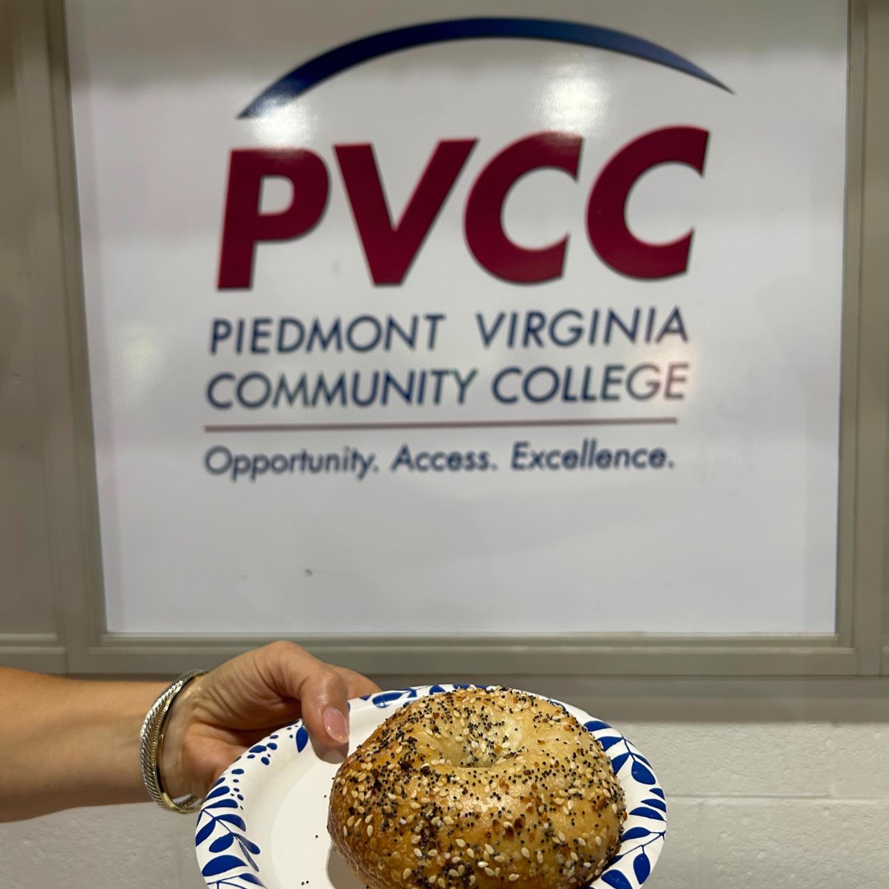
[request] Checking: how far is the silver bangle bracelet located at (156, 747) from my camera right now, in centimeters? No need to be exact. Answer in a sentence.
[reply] In this image, the depth of the silver bangle bracelet located at (156, 747) is roughly 51 centimeters.
